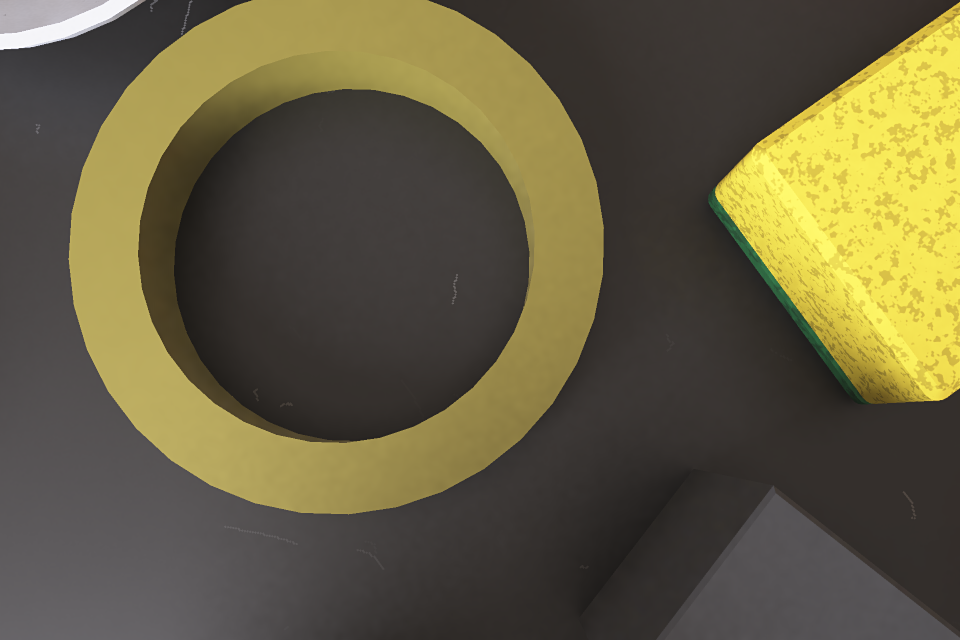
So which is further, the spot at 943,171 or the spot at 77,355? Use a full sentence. Checking the spot at 943,171 against the spot at 77,355, the farther from the camera turns out to be the spot at 77,355.
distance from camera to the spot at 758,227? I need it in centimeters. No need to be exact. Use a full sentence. The spot at 758,227 sits 21 cm from the camera.
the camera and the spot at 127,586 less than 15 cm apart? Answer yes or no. No
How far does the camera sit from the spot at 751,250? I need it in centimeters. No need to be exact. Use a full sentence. Measured from the camera, the spot at 751,250 is 23 cm away.
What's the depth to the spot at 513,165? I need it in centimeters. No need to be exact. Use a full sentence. Seen from the camera, the spot at 513,165 lies at a depth of 21 cm.
